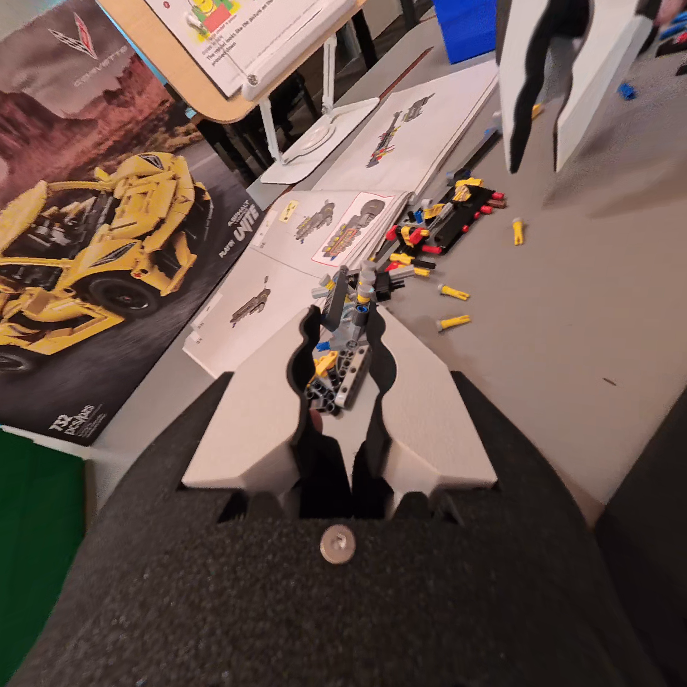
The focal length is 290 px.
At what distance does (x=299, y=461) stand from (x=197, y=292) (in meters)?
0.38

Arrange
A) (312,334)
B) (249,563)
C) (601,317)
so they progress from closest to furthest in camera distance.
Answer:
1. (249,563)
2. (312,334)
3. (601,317)

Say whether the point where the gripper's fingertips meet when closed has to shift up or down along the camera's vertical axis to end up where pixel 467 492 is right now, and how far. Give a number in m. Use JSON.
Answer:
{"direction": "down", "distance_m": 0.046}

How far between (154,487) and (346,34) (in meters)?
5.07

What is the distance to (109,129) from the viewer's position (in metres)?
0.30

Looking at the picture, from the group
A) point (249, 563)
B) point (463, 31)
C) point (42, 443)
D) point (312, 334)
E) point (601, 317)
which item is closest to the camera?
point (249, 563)

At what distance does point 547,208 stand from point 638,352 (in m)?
0.13

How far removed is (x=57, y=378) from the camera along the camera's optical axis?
0.30 meters

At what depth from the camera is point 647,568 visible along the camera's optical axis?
3.74 inches

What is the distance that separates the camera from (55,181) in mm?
277

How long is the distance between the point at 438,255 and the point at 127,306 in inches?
13.65

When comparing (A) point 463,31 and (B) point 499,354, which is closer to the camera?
(B) point 499,354

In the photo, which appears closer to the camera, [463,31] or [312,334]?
[312,334]

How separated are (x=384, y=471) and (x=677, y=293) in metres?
0.19

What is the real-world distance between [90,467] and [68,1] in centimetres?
45.1

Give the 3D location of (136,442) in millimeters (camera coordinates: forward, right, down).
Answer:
(301, -217, 104)

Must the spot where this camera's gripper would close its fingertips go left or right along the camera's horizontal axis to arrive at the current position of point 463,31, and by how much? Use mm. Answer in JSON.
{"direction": "right", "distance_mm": 166}

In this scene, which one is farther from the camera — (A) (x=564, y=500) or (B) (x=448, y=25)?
(B) (x=448, y=25)

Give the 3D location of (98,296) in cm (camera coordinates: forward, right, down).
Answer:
(31.6, -26.9, -5.2)

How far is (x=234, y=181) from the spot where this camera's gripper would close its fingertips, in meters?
0.36

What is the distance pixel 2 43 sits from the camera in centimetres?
24.2

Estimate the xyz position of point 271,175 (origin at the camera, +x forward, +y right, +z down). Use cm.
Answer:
(55.7, -13.9, -32.6)

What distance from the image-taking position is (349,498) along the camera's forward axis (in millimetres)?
174

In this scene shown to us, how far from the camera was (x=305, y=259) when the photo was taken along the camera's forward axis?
1.072ft

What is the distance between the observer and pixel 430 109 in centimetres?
38.4

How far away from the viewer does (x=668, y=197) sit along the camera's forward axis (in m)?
0.18

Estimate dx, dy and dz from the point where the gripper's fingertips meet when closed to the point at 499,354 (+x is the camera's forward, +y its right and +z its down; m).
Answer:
(0.022, 0.095, 0.021)
